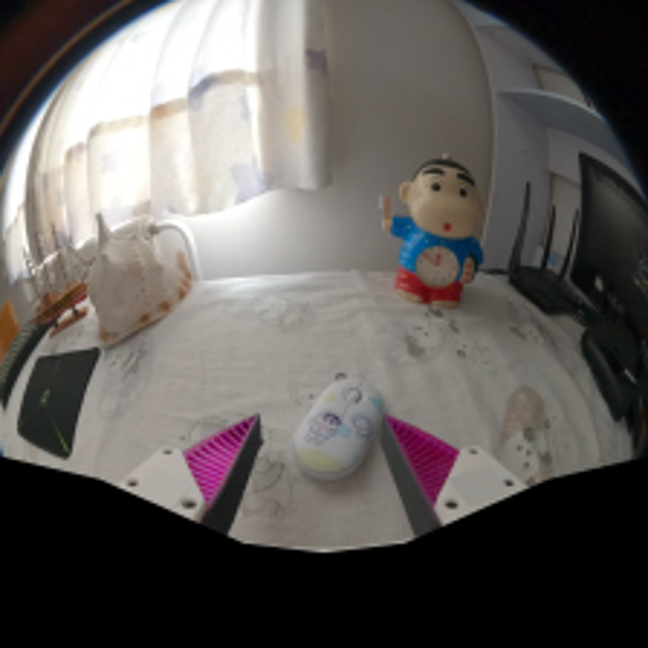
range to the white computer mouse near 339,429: 0.191 m
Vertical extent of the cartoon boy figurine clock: 0.205 m
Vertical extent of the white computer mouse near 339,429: 0.024 m
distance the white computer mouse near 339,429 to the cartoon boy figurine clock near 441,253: 0.269 m
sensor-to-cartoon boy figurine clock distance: 0.318 m
